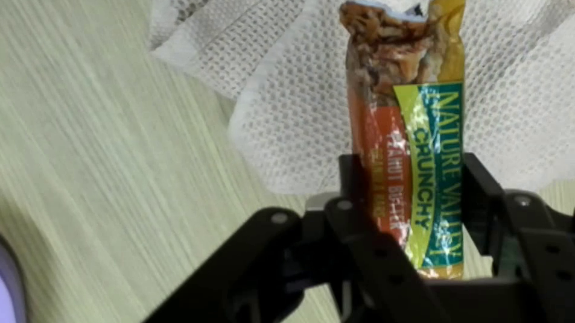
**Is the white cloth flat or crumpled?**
Loosely crumpled.

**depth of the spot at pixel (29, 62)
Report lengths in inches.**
10.7

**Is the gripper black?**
Yes, it's black.

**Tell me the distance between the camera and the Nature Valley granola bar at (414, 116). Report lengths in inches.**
5.5

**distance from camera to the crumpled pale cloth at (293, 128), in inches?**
9.7

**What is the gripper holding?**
It is holding a Nature Valley Crunchy granola bar in its wrapper.

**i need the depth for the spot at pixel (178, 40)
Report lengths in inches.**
9.5

